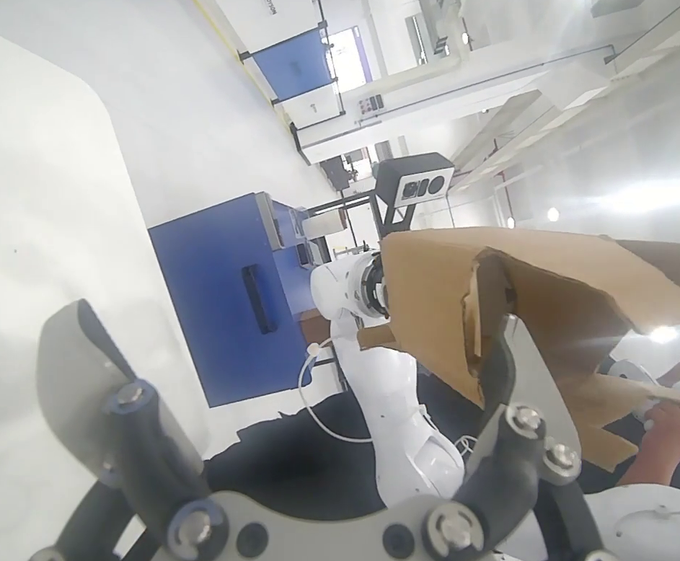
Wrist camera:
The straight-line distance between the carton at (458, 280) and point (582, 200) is 7042 mm.
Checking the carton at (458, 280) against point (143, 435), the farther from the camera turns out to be the carton at (458, 280).
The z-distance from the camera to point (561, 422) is 86 mm.
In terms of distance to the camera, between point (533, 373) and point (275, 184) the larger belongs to point (275, 184).
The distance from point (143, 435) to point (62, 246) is 420 mm.
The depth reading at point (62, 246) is 378 mm.
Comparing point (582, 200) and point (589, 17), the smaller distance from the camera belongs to point (589, 17).
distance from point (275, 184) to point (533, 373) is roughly 4576 mm
